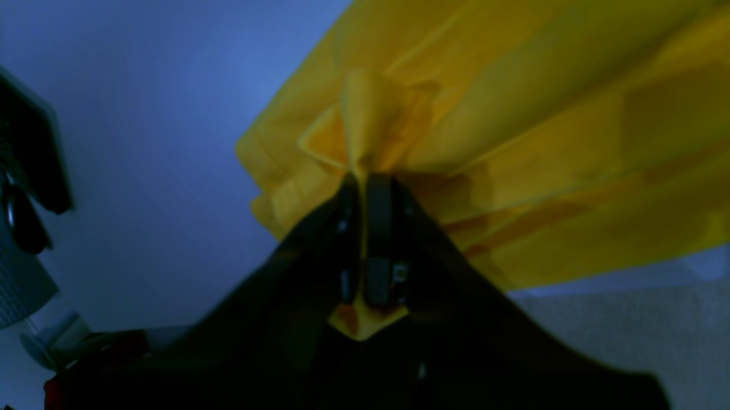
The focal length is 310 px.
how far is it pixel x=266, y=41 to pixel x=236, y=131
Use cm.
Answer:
roughly 5.8 centimeters
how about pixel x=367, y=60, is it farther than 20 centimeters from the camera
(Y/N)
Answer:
N
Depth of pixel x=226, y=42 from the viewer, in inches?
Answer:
Estimated at 6.3 inches.
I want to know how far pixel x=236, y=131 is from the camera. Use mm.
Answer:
Around 184 millimeters.
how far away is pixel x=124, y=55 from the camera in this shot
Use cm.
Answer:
It's roughly 20.7 centimeters from the lens.
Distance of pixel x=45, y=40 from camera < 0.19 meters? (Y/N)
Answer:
N
